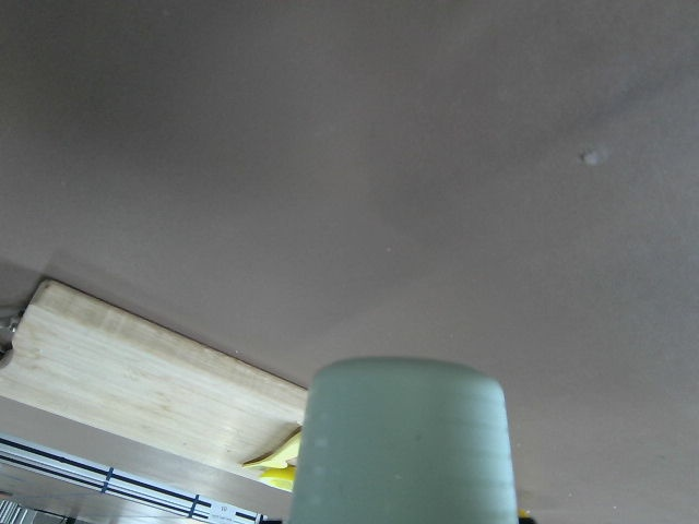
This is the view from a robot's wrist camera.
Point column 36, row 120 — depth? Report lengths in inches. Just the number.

6.9

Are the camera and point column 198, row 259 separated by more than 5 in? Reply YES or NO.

YES

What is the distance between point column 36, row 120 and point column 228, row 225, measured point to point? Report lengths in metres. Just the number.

0.075

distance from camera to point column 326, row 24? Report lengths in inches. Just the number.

5.0

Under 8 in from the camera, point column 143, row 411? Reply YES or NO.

NO

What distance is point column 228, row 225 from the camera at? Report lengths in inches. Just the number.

8.1

